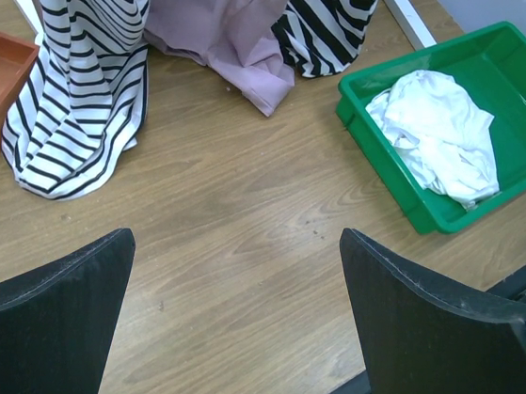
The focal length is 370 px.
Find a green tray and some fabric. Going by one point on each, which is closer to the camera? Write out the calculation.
Green tray: pixel (492, 61), depth ≈ 65.3 cm
Fabric: pixel (78, 110), depth ≈ 43.4 cm
Comparison: 43.4 < 65.3
Closer to the camera: fabric
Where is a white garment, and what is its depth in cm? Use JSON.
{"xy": [428, 117], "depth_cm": 55.5}
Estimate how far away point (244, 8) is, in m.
0.435
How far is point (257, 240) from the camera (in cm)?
45.4
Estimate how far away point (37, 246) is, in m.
0.407
